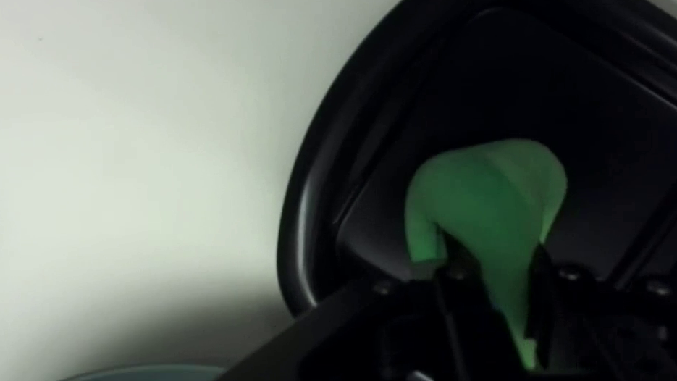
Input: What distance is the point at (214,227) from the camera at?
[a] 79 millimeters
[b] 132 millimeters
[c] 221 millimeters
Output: [c] 221 millimeters
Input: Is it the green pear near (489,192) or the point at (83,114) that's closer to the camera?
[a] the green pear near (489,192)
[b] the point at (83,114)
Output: [a] the green pear near (489,192)
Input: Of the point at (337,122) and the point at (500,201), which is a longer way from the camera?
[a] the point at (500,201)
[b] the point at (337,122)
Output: [b] the point at (337,122)
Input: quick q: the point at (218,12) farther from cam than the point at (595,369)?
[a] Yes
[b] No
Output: [a] Yes
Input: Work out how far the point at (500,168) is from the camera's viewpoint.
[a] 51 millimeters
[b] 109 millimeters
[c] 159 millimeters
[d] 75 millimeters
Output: [c] 159 millimeters
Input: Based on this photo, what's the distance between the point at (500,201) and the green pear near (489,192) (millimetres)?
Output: 4 millimeters.
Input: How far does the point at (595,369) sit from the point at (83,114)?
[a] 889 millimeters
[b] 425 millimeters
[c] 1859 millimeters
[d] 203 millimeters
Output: [d] 203 millimeters
